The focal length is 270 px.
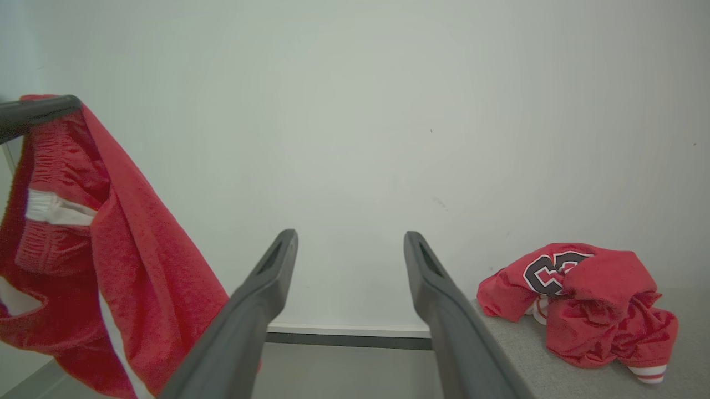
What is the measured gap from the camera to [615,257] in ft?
0.879

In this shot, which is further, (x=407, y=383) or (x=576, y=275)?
(x=407, y=383)

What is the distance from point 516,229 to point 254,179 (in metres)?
0.646

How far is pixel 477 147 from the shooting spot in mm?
583

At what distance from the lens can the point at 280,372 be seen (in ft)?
2.421

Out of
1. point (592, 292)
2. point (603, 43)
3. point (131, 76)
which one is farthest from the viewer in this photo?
point (131, 76)

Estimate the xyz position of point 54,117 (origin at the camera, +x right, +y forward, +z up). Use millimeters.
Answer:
(-204, 173, 71)

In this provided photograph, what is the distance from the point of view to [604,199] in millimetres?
575

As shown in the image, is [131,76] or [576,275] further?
[131,76]

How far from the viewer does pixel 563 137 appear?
1.800ft

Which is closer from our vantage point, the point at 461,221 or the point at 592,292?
the point at 592,292

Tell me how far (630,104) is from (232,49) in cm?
84.1

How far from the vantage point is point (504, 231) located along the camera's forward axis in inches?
24.97

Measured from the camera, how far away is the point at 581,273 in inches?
10.80

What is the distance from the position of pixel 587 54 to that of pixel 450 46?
262 mm

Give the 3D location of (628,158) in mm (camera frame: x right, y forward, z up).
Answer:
(578, 539, 133)

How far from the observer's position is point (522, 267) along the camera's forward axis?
33.9cm

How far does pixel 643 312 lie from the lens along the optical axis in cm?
26.1

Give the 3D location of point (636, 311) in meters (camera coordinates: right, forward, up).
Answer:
(0.290, 0.261, -0.092)

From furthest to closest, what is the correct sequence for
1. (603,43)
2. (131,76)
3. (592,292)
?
(131,76)
(603,43)
(592,292)

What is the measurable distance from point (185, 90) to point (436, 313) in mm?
782

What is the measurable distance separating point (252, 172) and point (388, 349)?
2.032 ft

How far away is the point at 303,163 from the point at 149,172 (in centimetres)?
43.1
